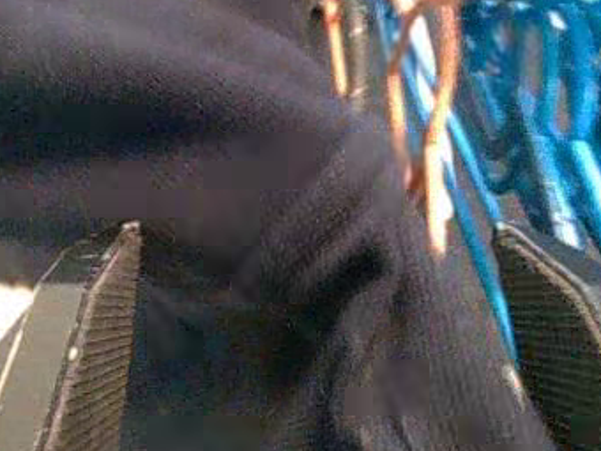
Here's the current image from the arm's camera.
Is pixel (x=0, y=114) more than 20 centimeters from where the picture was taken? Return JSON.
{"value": false}
